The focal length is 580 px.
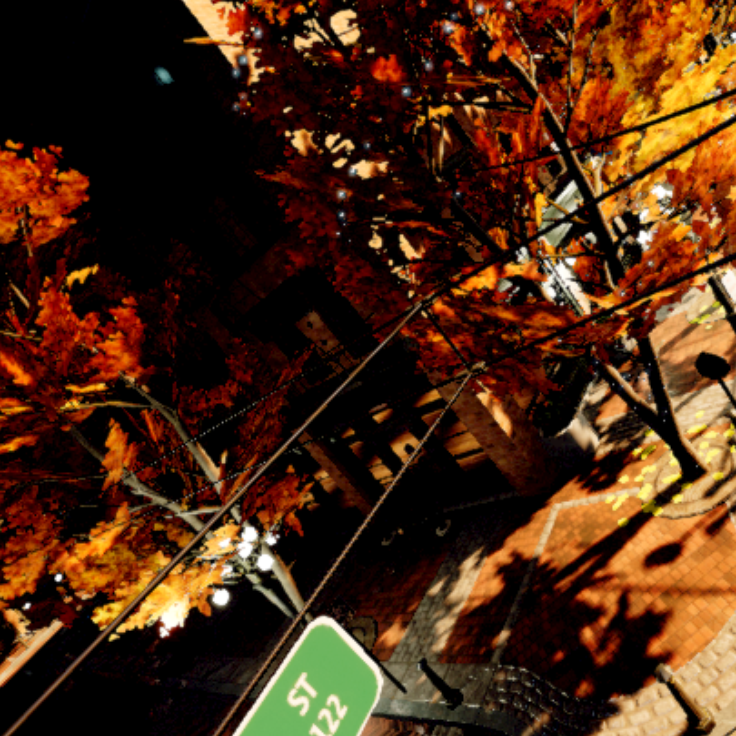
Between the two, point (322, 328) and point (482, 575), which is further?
point (322, 328)

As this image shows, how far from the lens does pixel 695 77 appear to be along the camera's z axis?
729 cm

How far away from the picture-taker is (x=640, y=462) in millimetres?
10034

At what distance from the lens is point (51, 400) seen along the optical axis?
361 inches

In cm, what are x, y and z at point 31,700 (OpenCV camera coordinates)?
(-1302, 1309, 2549)

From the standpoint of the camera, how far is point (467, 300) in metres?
9.07

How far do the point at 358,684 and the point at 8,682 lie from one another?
36.0 m

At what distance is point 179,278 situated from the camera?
11599 mm

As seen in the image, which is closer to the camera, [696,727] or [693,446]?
[696,727]

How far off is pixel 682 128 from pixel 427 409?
23.3 ft

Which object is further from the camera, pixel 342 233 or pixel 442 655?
pixel 442 655

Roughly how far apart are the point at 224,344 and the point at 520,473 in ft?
25.0

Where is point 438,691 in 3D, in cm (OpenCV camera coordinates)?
(115, 497, 907)

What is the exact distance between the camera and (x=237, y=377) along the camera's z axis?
1141cm

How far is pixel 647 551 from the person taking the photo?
825 centimetres

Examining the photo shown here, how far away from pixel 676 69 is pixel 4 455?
18327 millimetres

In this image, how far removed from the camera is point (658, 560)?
7975mm

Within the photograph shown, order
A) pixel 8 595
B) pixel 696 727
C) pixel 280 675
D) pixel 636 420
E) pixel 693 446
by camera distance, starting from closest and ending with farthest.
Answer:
pixel 280 675 < pixel 696 727 < pixel 693 446 < pixel 8 595 < pixel 636 420

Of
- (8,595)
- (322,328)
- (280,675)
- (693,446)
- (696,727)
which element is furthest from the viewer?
(322,328)

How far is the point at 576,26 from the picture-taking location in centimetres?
636

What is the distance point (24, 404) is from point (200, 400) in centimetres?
297

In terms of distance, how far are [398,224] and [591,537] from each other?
5.97 metres

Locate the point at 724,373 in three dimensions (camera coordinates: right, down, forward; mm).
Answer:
(4955, 78, 7496)
